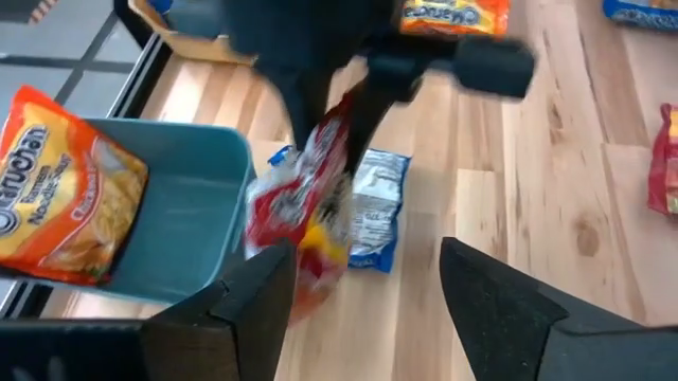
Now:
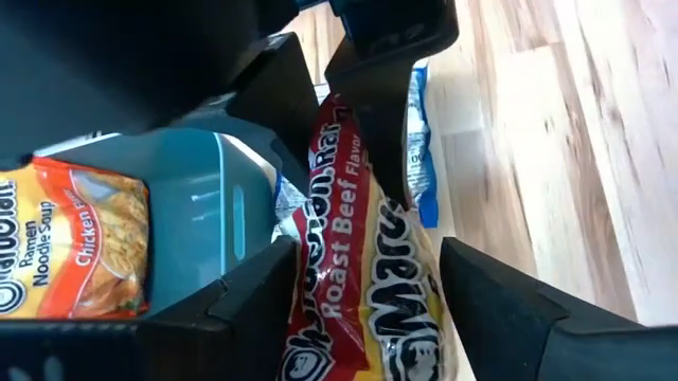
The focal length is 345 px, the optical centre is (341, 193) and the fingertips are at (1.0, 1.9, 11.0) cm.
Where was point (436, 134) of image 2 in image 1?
[405, 208]
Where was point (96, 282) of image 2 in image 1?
[80, 238]
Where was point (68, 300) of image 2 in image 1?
[49, 245]
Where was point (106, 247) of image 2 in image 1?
[99, 211]
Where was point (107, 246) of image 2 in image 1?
[100, 210]
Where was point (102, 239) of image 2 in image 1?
[98, 203]
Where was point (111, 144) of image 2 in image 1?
[132, 127]
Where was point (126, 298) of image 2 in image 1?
[94, 263]
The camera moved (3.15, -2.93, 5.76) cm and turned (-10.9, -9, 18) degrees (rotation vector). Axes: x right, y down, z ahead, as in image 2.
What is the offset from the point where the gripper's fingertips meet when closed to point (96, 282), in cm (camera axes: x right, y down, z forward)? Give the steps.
Same point in image 1: (80, 238)
Lens distortion: small
Without the rotation = (80, 238) rotated by (10.9, 9, -18) degrees = (174, 233)
Parallax in x = 174 − 96 = 78 px
Pixels from centre = 174 − 341 = -167 px
Depth = (focal length × move right − pixels from centre × move ahead) / parallax = (345 × 3.15 − (-167) × 5.76) / 78 = (1086.75 − (-961.92)) / 78 = 2048.67 / 78 = 26.3 cm
Right of the camera ≈ -18.9 cm
Down from the camera ≈ 6.9 cm
From the fingertips = (right, down, depth) − fingertips = (-18.9, 6.9, 26.3) − (1.0, 1.9, 11.0) = (-19.9, 5.0, 15.3) cm
Between the fingers? no
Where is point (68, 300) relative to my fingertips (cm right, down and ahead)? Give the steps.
Same point in image 1: (49, 245)
Lens distortion: small
Without the rotation = (49, 245) rotated by (10.9, 9, -18) degrees = (154, 246)
Parallax in x = 154 − 68 = 86 px
Pixels from centre = 154 − 341 = -187 px
Depth = (focal length × move right − pixels from centre × move ahead) / parallax = (345 × 3.15 − (-187) × 5.76) / 86 = (1086.75 − (-1077.12)) / 86 = 2163.87 / 86 = 25.2 cm
Right of the camera ≈ -20.3 cm
Down from the camera ≈ 7.9 cm
From the fingertips = (right, down, depth) − fingertips = (-20.3, 7.9, 25.2) − (1.0, 1.9, 11.0) = (-21.3, 6.0, 14.2) cm
Between the fingers? no
